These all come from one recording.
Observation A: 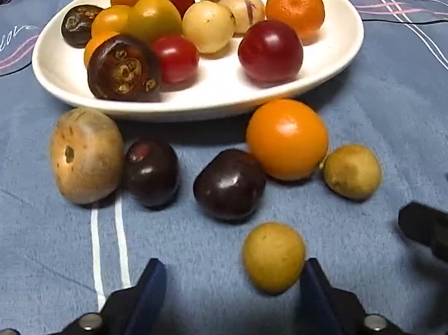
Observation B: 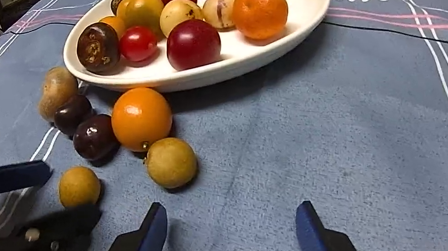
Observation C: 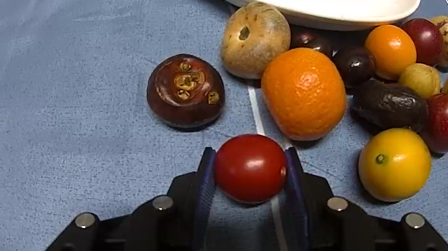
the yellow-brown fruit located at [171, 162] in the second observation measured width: 2.6 centimeters.
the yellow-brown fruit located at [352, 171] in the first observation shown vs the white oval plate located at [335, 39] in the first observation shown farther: The white oval plate.
